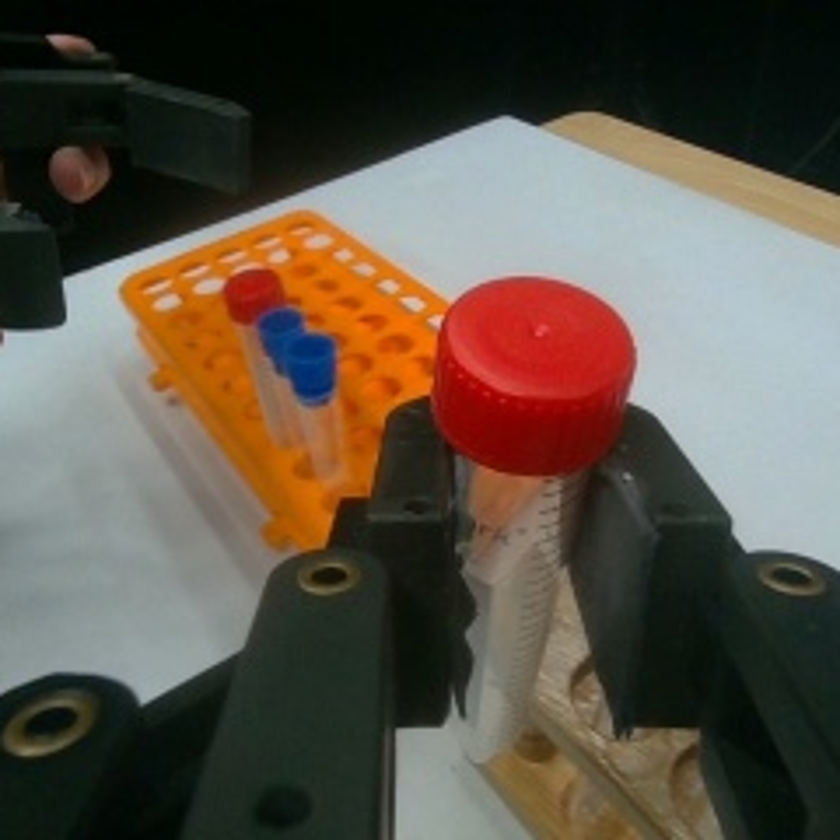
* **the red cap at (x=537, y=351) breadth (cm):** 1.6
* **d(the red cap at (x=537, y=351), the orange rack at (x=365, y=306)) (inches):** 12.6
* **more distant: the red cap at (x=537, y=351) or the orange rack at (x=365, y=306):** orange rack
